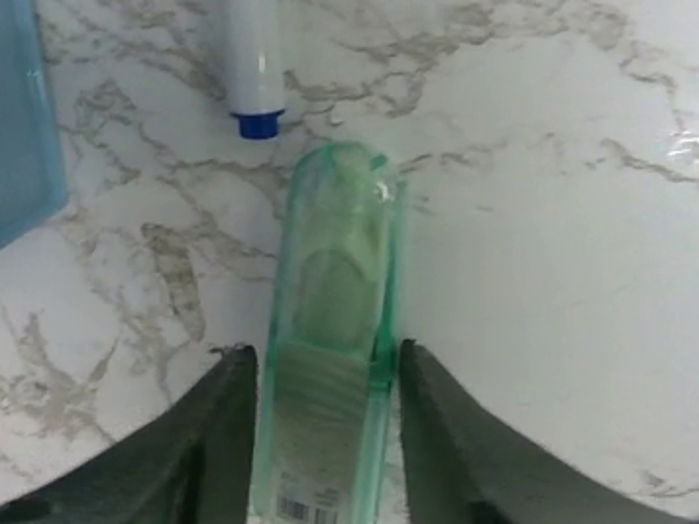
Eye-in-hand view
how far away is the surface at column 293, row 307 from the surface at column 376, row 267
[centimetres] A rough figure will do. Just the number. 2
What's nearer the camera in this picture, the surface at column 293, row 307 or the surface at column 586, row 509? surface at column 586, row 509
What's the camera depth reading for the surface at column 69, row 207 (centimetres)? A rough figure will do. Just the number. 16
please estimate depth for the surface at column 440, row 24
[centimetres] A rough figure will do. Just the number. 13
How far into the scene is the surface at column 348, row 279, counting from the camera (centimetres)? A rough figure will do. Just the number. 14
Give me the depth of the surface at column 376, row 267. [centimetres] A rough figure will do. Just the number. 13
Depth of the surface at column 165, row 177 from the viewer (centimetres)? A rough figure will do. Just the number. 15
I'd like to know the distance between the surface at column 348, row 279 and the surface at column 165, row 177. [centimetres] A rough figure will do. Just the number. 4
